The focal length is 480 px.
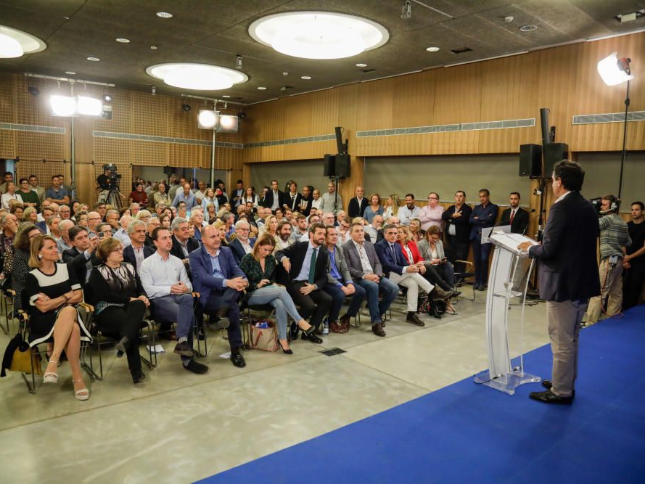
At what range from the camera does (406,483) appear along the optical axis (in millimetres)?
2678

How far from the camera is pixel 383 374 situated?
4.49 m

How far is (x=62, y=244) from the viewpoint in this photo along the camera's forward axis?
19.1 ft

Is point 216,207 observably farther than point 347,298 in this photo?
Yes

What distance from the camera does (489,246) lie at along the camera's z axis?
8915mm

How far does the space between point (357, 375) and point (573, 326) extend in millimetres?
1885

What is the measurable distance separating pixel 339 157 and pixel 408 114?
1977 millimetres

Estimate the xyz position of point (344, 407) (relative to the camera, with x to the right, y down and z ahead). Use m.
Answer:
(0.17, 1.29, 3.77)

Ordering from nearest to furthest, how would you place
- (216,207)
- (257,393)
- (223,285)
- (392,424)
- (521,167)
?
(392,424) → (257,393) → (223,285) → (521,167) → (216,207)

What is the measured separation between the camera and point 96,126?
1316 centimetres

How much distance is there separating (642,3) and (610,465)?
19.6ft

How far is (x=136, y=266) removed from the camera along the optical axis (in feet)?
16.6

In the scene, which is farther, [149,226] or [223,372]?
[149,226]

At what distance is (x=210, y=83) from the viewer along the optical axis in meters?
12.1

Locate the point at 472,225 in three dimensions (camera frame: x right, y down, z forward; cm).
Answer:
(287, -32, 918)

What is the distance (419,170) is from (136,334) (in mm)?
7746

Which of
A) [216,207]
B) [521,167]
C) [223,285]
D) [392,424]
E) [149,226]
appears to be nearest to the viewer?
[392,424]

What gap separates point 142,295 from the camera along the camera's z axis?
14.8 feet

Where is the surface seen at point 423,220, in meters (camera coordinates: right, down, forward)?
(2.03, -0.42, 9.69)

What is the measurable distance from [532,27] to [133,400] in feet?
23.9

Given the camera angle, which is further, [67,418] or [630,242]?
[630,242]

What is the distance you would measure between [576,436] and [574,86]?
6605 millimetres

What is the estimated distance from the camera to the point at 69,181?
42.3 ft
